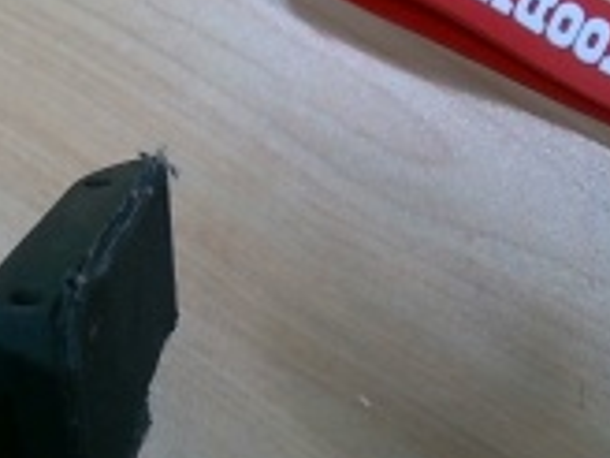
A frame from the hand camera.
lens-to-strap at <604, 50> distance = 5 in.
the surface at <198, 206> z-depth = 5 in.
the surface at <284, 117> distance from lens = 5 in.
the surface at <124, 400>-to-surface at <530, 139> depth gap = 2 in.
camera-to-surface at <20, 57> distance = 6 in.
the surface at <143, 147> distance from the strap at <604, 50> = 3 in.
